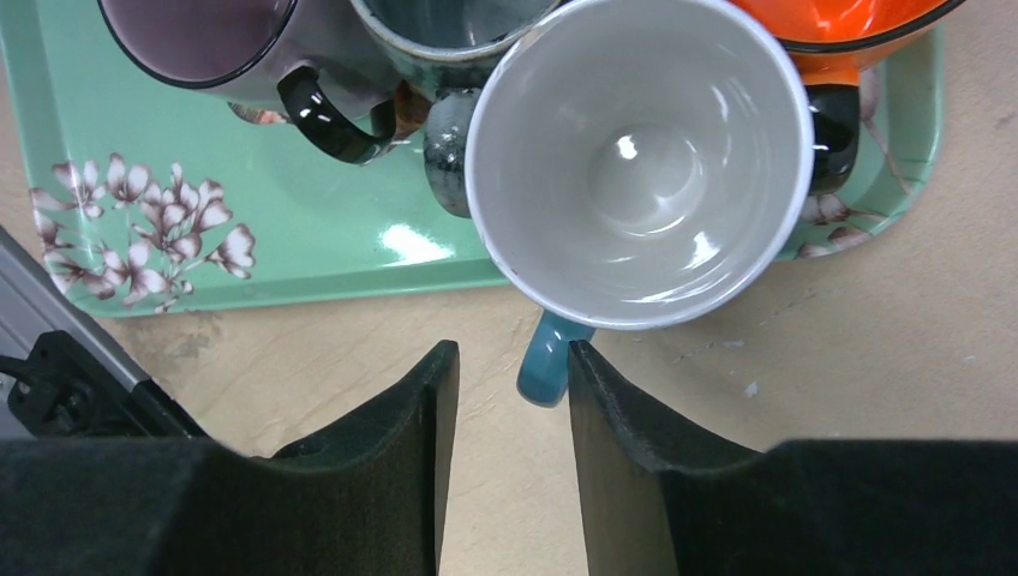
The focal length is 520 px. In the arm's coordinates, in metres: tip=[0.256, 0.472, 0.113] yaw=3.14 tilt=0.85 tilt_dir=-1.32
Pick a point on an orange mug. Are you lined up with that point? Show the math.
Orange mug: pixel (839, 35)
Spot straight below the gripper: (573, 312)
Offset right in the image ≈ 0.083 m
Offset up in the image ≈ 0.081 m
Image right, in the arm's axes = (cos(yaw), sin(yaw)) = (cos(3.14), sin(3.14)) = (-1.000, 0.002)
Image up, in the arm's axes = (-sin(yaw), cos(yaw)) = (-0.002, -1.000)
Move = offset right × image right + offset up × image up = 0.083 × (-1.000, 0.002) + 0.081 × (-0.002, -1.000) = (-0.083, -0.081) m
Goal = tip + move = (0.256, 0.472) + (-0.083, -0.081) = (0.173, 0.391) m
Distance to move = √((-0.083)² + (-0.081)²) = 0.116 m
Lined up (within 0.02 m)? 0.116 ≥ 0.02, so no
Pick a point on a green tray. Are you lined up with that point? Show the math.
Green tray: pixel (274, 225)
Spot straight below the gripper: (573, 312)
Offset right in the image ≈ -0.159 m
Offset up in the image ≈ 0.044 m
Image right, in the arm's axes = (cos(yaw), sin(yaw)) = (cos(3.14), sin(3.14)) = (-1.000, 0.002)
Image up, in the arm's axes = (-sin(yaw), cos(yaw)) = (-0.002, -1.000)
Move = offset right × image right + offset up × image up = -0.159 × (-1.000, 0.002) + 0.044 × (-0.002, -1.000) = (0.159, -0.044) m
Goal = tip + move = (0.256, 0.472) + (0.159, -0.044) = (0.415, 0.428) m
Distance to move = √(0.159² + (-0.044)²) = 0.165 m
Lined up (within 0.02 m)? 0.165 ≥ 0.02, so no
